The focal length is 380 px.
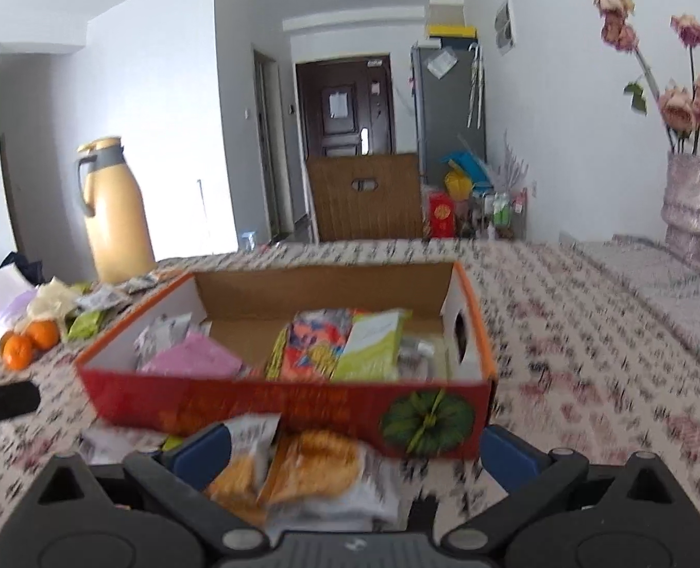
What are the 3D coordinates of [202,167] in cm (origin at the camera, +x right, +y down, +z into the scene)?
(-112.7, -92.2, 271.7)

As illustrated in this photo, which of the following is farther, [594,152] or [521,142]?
[521,142]

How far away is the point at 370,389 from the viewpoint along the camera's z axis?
214 millimetres

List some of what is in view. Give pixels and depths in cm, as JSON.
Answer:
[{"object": "shallow red cardboard box", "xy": [283, 403], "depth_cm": 22.8}]

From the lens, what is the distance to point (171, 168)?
2723 mm

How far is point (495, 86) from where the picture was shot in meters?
2.358

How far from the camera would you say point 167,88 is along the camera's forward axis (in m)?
2.488

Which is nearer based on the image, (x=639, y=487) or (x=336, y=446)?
(x=639, y=487)

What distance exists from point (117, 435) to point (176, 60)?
3095 millimetres

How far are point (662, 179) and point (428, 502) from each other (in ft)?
3.422

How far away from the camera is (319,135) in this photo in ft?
15.209

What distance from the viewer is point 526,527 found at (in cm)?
5.4

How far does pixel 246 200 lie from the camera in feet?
10.262

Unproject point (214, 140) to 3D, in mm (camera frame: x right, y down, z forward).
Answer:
(-1015, -1109, 2637)

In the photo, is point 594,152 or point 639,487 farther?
point 594,152

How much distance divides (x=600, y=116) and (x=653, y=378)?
3.850ft

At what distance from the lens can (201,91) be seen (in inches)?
98.20

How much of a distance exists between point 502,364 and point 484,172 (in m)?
2.463
